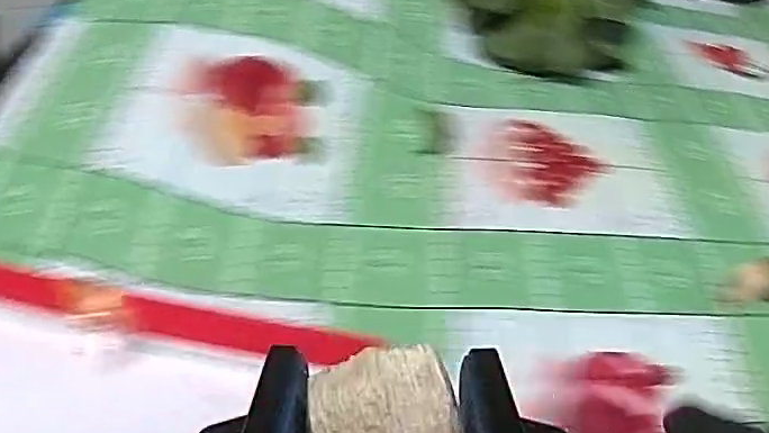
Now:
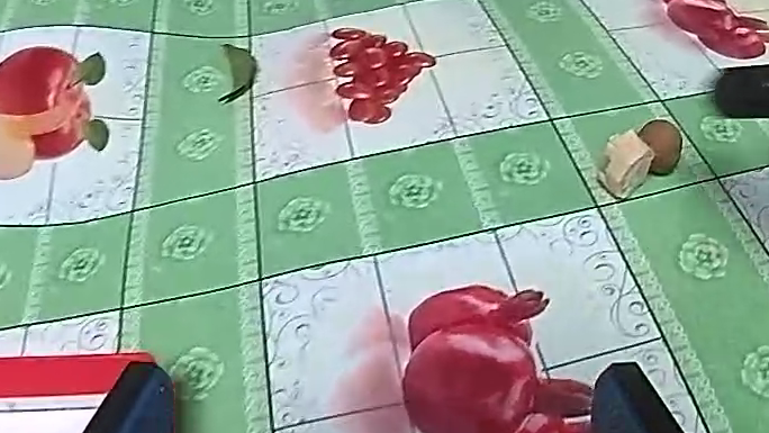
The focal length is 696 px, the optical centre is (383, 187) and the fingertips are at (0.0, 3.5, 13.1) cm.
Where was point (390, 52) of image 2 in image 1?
[569, 151]
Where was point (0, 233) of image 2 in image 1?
[209, 209]
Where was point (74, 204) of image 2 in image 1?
[283, 204]
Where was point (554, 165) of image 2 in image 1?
[691, 275]
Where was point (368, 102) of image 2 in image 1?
[546, 189]
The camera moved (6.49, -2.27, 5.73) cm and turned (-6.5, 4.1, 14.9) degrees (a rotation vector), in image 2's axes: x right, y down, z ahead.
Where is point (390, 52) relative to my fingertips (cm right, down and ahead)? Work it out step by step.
Same point in image 1: (569, 151)
Lens distortion: small
Without the rotation = (569, 151) rotated by (6.5, -4.1, -14.9) degrees = (494, 33)
Parallax in x = 494 - 390 = 104 px
Pixels from centre = 494 - 383 = 111 px
Depth = (focal length * move right - pixels from centre * move ahead) / parallax = (696 * 6.49 - 111 * 5.73) / 104 = (4517.04 - 636.03) / 104 = 3881.01 / 104 = 37.3 cm
Right of the camera = (x - centre x) * depth / focal length = (390 - 383) * 37.3 / 696 = 0.4 cm
Down from the camera = (y - centre y) * depth / focal length = (52 - 187) * 37.3 / 696 = -7.2 cm
From the fingertips = (right, down, depth) - fingertips = (0.4, -7.2, 37.3) - (0.0, 3.5, 13.1) = (0.4, -10.7, 24.2) cm
Is that point where the fingertips would close? no
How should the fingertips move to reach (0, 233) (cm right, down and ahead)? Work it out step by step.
Same point in image 1: (209, 209)
Lens distortion: too large to triangulate
Depth: about 29.0 cm
Right of the camera: about -17.9 cm
Down from the camera: about 2.2 cm
From the fingertips = (right, down, depth) - fingertips = (-17.9, 2.2, 29.0) - (0.0, 3.5, 13.1) = (-17.9, -1.3, 15.9) cm
Is that point where the fingertips would close? no
